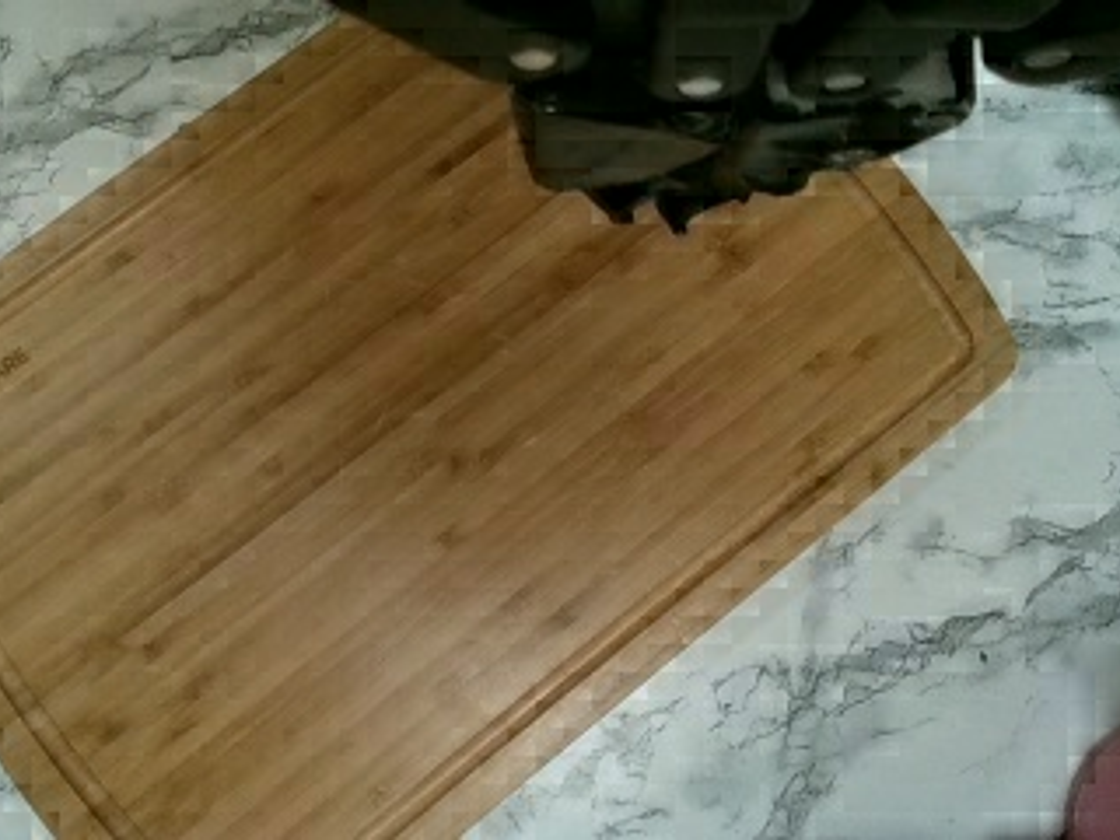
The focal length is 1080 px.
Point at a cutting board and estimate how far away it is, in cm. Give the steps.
Position in the image: (432, 456)
Edge pixels: (198, 119), (620, 699)
Size in pixels = √((620 - 198)² + (699 - 119)²) = 717 px
Physical size ≈ 29.5 cm
Distance from the camera = focal length · physical size / size in pixels = 1080 · 29.5 / 717 = 44.4 cm
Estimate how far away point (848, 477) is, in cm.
42.4
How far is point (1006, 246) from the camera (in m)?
0.457
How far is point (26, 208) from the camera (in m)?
0.475
